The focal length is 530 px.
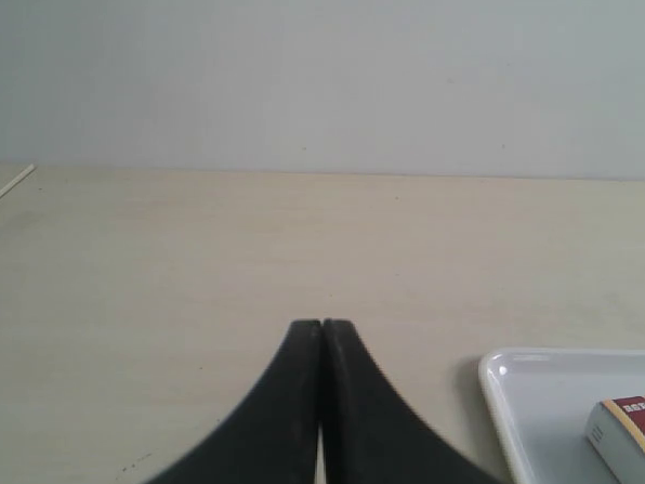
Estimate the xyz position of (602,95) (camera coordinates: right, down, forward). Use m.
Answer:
(0.331, -0.173, 0.630)

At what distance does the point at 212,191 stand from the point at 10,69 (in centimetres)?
27.9

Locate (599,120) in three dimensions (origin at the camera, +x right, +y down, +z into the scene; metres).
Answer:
(0.336, -0.148, 0.648)

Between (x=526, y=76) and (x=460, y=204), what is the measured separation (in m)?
0.167

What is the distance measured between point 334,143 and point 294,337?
58.7 cm

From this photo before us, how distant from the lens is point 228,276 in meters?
0.494

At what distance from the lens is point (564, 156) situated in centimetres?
67.6

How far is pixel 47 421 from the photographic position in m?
0.353

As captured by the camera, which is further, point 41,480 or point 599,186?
point 599,186

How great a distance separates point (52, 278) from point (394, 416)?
1.579 ft

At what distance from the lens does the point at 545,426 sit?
0.355 m

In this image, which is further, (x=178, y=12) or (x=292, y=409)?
(x=178, y=12)

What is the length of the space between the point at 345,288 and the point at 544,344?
167mm

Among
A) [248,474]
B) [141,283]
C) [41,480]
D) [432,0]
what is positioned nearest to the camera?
[248,474]

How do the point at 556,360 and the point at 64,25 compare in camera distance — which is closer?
the point at 556,360

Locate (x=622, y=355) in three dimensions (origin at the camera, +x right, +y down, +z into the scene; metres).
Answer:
(0.222, 0.084, 0.404)

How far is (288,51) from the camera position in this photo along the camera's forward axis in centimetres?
61.0

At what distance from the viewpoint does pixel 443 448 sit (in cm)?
7.2

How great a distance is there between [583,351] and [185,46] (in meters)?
0.512

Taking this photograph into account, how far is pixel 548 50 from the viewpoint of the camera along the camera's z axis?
60.2cm

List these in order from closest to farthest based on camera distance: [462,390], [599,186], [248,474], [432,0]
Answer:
[248,474], [462,390], [432,0], [599,186]

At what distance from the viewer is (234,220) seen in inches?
23.08

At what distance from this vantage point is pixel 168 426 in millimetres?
352
